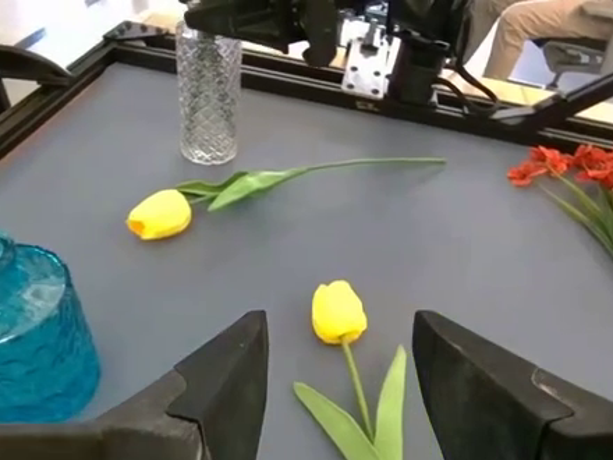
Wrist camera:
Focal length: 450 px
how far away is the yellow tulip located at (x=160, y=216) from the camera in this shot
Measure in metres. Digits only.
0.334
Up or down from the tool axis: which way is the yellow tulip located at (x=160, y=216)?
down
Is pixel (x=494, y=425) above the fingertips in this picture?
no
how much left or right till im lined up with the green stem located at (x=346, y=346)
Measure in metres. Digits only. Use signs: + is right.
0.019
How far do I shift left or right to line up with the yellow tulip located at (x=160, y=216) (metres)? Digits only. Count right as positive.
-0.114
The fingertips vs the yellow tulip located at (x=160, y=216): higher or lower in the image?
lower
